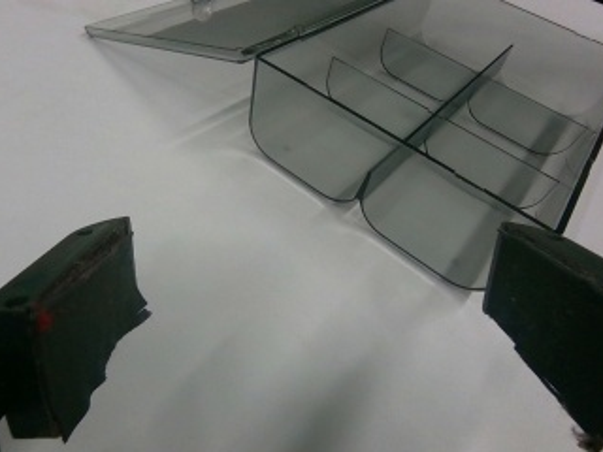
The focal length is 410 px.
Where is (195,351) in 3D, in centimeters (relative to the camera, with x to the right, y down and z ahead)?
(-3.3, 3.9, 12.6)

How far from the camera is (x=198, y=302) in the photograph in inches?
5.38

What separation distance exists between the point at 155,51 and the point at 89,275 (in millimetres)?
196

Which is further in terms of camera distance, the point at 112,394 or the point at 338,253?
the point at 338,253

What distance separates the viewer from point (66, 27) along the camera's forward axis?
0.747ft

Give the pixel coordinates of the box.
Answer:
(428, 132)

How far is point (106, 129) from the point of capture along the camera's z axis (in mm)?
180

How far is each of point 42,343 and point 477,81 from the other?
246 mm

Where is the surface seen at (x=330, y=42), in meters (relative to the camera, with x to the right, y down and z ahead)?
(0.014, -0.089, 0.199)

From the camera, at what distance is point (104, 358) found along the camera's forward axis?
3.00 inches

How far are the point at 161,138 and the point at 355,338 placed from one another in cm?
12.1

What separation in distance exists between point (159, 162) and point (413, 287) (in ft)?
0.383

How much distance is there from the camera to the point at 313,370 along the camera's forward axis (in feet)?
0.428

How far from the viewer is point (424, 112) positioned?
0.238 metres

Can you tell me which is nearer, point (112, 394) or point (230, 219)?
point (112, 394)

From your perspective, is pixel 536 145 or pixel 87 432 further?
pixel 536 145

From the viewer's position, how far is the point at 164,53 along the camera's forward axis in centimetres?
22.9

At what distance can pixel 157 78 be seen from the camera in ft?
0.696
